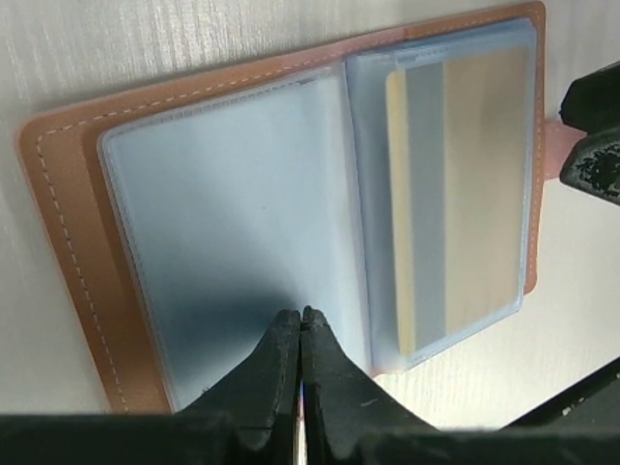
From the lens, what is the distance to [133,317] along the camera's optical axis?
12.6 centimetres

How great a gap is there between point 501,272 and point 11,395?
0.151 meters

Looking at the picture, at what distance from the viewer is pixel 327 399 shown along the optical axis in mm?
84

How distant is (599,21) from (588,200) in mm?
70

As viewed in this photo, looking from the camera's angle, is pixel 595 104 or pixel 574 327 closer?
pixel 595 104

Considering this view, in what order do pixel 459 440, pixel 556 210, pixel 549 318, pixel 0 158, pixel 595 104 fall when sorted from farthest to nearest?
pixel 549 318, pixel 556 210, pixel 595 104, pixel 0 158, pixel 459 440

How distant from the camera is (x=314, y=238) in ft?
0.484

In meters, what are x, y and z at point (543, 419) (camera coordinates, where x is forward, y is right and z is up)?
(0.259, 0.111, -0.089)

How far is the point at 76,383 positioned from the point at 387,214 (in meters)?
0.091

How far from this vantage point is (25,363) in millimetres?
117

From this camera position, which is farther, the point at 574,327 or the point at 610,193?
the point at 574,327

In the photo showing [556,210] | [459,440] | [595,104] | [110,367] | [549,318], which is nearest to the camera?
[459,440]

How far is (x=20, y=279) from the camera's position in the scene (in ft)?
0.368

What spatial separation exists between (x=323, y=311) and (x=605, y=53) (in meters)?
0.145

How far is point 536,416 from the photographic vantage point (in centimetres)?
25.6

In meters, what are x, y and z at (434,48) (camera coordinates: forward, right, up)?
(0.147, 0.033, 0.049)

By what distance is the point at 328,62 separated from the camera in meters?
0.137

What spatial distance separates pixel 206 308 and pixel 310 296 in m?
0.031

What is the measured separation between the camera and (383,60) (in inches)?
5.50

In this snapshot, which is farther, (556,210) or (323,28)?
(556,210)

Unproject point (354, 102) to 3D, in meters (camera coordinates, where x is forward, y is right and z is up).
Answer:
(0.142, 0.011, 0.033)

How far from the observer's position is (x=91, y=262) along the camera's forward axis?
11.8 cm

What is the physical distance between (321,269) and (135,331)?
52 mm
